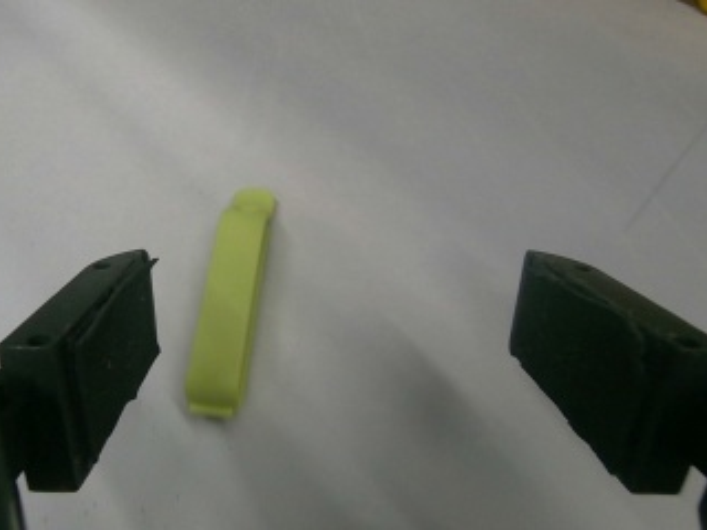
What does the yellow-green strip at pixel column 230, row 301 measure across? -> around 1.4 cm
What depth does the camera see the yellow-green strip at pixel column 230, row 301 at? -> around 12.2 cm
